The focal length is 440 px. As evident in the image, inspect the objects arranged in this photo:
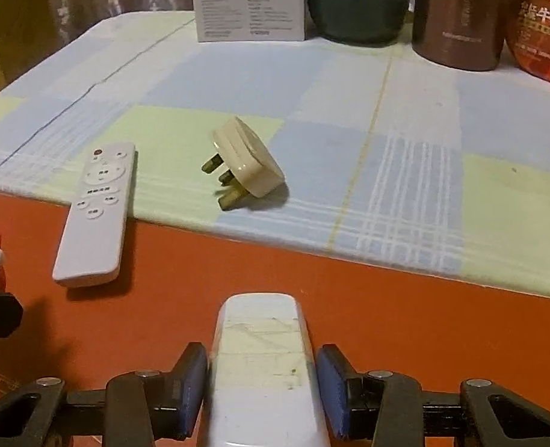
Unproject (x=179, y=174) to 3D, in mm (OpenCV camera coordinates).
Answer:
(-67, -35, 315)

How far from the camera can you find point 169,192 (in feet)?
0.986

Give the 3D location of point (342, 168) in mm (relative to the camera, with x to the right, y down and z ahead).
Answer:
(47, -39, 314)

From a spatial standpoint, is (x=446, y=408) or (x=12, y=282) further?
(x=12, y=282)

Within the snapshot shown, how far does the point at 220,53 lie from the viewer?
49.0 centimetres

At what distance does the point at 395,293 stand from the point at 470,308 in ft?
0.139

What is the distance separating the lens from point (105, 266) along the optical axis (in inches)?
9.00

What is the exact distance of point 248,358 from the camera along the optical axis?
5.29 inches

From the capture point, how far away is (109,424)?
2.85 inches

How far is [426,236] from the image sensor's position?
261 millimetres

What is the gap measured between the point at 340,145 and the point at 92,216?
186 millimetres

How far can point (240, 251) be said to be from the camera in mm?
260

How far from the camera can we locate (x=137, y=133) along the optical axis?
363mm

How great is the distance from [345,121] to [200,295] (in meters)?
0.203

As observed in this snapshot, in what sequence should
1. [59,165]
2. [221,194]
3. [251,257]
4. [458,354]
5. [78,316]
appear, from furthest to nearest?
[59,165], [221,194], [251,257], [78,316], [458,354]

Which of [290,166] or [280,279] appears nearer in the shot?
[280,279]

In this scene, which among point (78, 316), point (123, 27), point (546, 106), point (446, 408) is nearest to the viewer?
point (446, 408)

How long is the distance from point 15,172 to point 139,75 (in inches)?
7.32

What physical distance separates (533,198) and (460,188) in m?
0.057

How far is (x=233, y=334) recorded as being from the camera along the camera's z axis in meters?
0.145

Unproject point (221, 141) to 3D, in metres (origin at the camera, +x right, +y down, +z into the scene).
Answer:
(-0.032, -0.050, 0.273)

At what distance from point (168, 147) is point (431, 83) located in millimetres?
267

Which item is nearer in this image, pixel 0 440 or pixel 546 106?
pixel 0 440
